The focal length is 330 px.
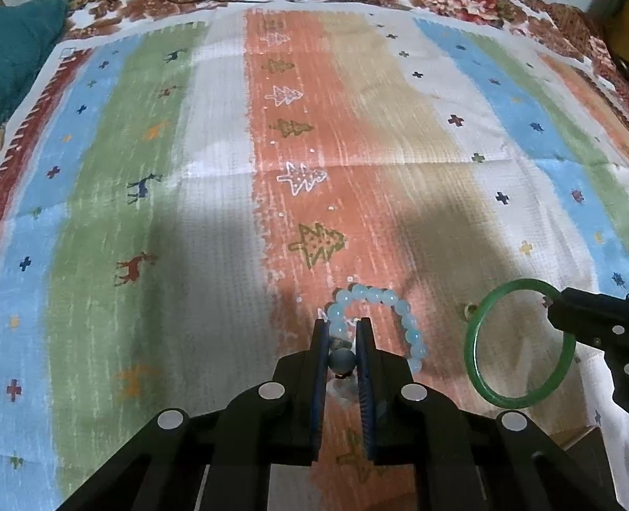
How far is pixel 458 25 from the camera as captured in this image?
52.9 centimetres

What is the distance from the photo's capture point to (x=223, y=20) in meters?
0.434

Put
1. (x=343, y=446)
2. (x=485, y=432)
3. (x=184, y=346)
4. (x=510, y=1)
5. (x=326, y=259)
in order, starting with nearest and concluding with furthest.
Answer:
(x=485, y=432) → (x=343, y=446) → (x=184, y=346) → (x=326, y=259) → (x=510, y=1)

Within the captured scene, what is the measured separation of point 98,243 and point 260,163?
16.0cm

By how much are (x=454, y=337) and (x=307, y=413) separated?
17.8 centimetres

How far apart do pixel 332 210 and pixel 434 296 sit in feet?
0.347

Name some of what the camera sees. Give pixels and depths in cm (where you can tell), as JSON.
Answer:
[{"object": "striped cloth", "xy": [177, 219], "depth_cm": 24.7}, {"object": "small mixed-bead bracelet", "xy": [342, 360]}, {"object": "small gold ring", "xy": [470, 308]}, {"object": "pale blue bead bracelet", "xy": [389, 310]}]

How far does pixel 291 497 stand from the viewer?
15.7cm

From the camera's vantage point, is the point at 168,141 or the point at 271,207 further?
the point at 168,141

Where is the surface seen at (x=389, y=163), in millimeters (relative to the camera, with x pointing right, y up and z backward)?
(70, 87, -295)

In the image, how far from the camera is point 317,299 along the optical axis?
22.4 cm

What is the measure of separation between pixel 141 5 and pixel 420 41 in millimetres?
589

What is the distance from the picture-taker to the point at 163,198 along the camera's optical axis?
257mm

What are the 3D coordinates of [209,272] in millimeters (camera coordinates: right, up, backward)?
(-76, -12, -228)

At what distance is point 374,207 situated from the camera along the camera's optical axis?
10.52 inches

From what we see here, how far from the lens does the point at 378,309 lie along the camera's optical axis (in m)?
0.222

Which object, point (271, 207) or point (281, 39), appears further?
point (281, 39)

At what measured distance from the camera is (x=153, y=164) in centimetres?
27.5
